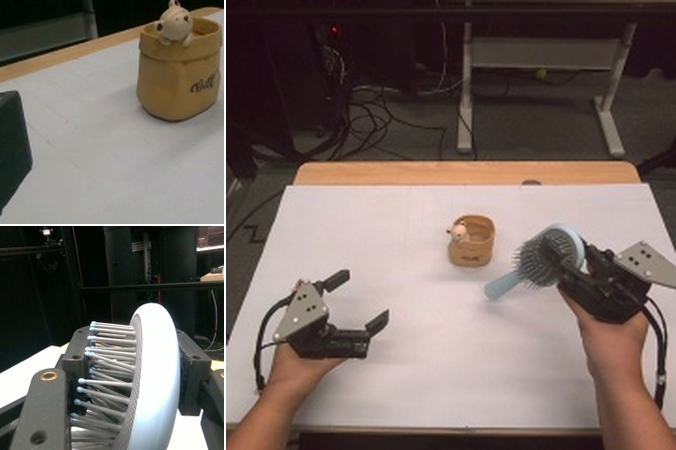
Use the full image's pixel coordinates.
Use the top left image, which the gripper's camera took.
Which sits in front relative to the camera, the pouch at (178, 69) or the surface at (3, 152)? the surface at (3, 152)
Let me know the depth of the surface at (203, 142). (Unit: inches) approximately 10.6 in
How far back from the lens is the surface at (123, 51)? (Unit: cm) approximately 47.5 cm
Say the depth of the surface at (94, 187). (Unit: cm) approximately 24.0 cm
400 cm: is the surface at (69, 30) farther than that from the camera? no
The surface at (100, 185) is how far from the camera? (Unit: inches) approximately 9.5 in
